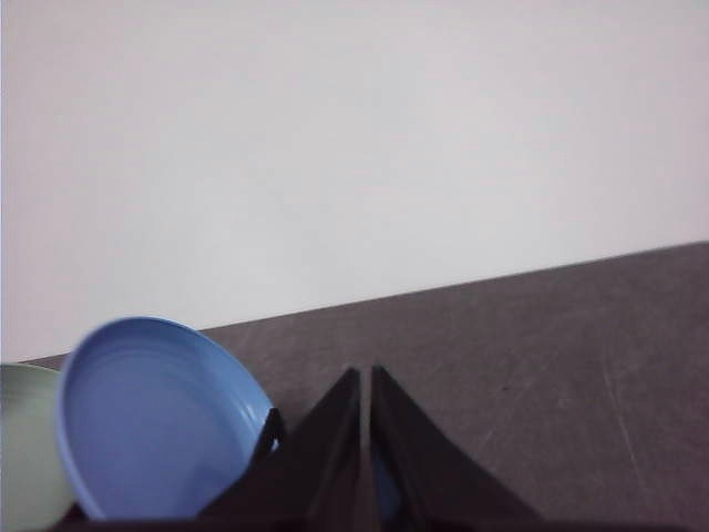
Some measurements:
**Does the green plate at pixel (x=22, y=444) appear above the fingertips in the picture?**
no

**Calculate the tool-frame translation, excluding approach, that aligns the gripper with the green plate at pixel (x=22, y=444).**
left: 275mm and down: 210mm

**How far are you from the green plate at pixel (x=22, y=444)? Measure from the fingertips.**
410mm

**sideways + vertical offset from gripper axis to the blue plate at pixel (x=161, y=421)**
left: 141mm and down: 155mm

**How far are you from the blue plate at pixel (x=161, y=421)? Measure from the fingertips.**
277mm

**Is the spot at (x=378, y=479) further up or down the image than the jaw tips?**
down

